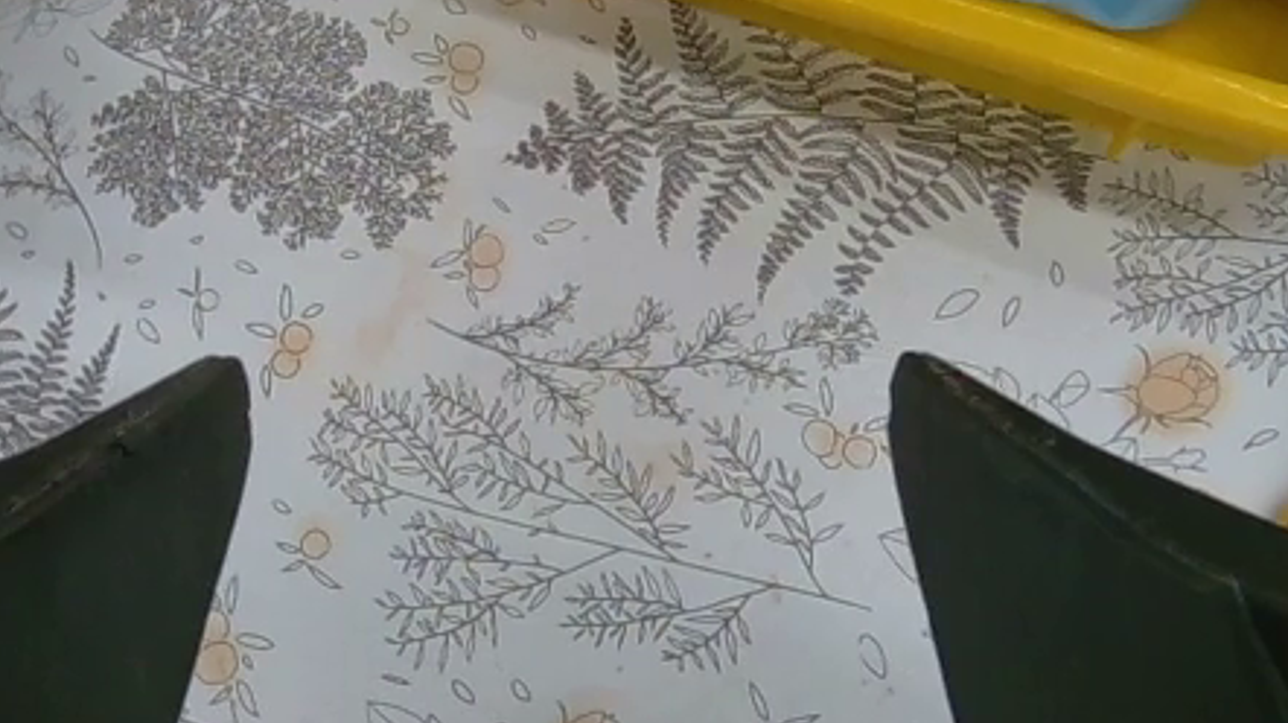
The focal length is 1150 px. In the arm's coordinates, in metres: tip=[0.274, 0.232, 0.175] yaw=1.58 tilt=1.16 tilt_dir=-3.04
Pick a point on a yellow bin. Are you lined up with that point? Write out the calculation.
Yellow bin: pixel (1271, 51)
Where the gripper would land if it went straight down: (706, 478)
Gap right in the image: about 0.144 m
Gap up in the image: about 0.099 m
Image right, in the arm's axes = (cos(yaw), sin(yaw)) = (cos(1.58), sin(1.58)) = (-0.009, 1.000)
Image up, in the arm's axes = (-sin(yaw), cos(yaw)) = (-1.000, -0.009)
Move = gap right * image right + gap up * image up = 0.144 * (-0.009, 1.000) + 0.099 * (-1.000, -0.009) = (-0.100, 0.143) m
Goal = tip + move = (0.274, 0.232) + (-0.100, 0.143) = (0.174, 0.375) m
Length of the move = sqrt((-0.100)^2 + 0.143^2) = 0.174 m
Lined up (within 0.02 m)? 0.174 >= 0.02, so no
